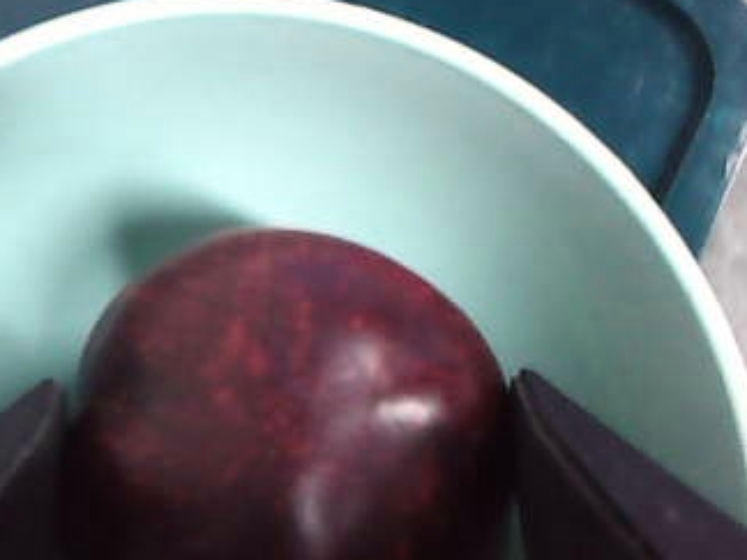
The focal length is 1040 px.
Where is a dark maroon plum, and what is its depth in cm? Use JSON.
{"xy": [287, 478], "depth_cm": 10.0}
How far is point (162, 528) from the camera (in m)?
0.10
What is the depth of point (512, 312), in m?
0.15
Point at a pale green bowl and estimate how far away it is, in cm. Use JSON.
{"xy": [296, 111], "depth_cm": 15.3}
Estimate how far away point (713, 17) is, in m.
0.21
